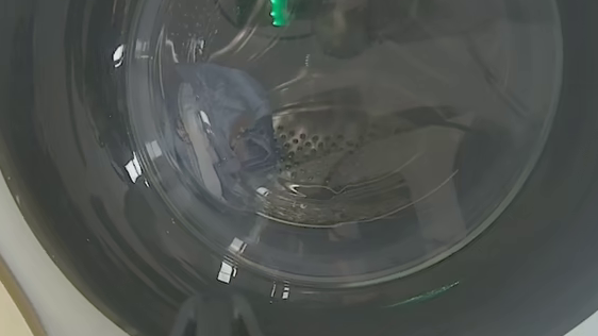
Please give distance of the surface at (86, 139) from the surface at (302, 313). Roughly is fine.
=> Around 216 millimeters
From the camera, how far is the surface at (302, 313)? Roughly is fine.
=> Around 415 millimeters
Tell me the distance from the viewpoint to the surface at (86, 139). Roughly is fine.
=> Around 373 millimeters
